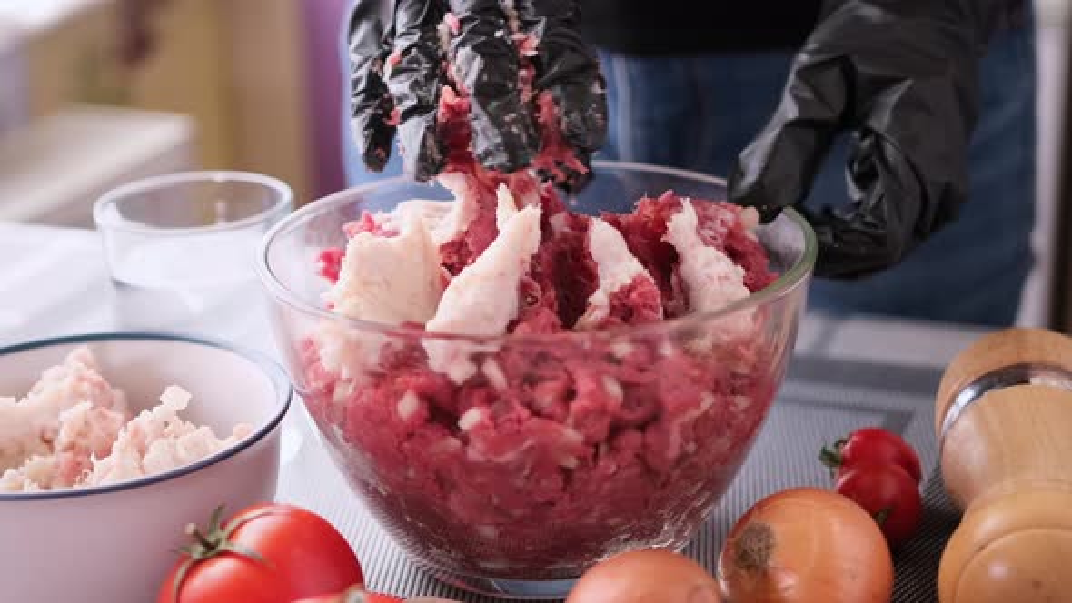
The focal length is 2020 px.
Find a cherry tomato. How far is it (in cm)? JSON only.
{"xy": [871, 453], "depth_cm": 86.3}
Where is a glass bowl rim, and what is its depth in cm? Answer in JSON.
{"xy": [535, 340], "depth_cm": 73.9}
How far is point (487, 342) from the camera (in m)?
0.738
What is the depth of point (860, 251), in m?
0.929
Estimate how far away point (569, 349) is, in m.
0.742
